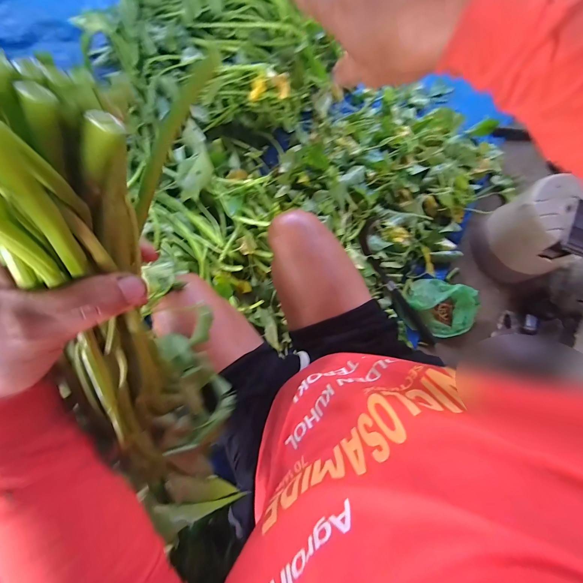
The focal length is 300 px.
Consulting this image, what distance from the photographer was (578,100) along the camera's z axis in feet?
0.640

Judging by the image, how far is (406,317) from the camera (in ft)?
3.016

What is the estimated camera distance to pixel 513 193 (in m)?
1.011

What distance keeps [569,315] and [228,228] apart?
105.6 centimetres

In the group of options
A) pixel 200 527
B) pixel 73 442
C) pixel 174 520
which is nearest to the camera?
pixel 73 442

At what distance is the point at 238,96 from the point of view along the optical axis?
90.5 cm

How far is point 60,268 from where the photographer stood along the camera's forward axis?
0.172 m

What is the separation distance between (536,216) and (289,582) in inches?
36.91

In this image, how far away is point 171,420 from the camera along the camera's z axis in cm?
32.2

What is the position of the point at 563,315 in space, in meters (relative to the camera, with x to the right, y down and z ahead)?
(0.830, 0.074, 0.902)

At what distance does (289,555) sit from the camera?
0.742 feet

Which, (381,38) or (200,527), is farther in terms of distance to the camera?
(200,527)

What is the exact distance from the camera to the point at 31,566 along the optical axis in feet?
0.709

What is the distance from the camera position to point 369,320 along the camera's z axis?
0.539m

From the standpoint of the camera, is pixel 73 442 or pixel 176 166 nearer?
pixel 73 442

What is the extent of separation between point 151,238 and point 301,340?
0.507 meters

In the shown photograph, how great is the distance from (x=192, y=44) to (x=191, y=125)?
240 mm

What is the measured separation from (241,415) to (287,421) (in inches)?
4.61

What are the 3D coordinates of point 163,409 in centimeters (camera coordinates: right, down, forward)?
(-14.0, 12.8, 32.1)

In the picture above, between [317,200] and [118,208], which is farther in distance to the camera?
[317,200]

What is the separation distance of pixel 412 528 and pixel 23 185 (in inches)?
10.60

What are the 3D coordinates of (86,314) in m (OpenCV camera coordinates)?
(-0.125, 0.014, 0.180)

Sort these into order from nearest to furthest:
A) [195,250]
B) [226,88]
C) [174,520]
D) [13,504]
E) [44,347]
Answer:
[44,347], [13,504], [174,520], [195,250], [226,88]
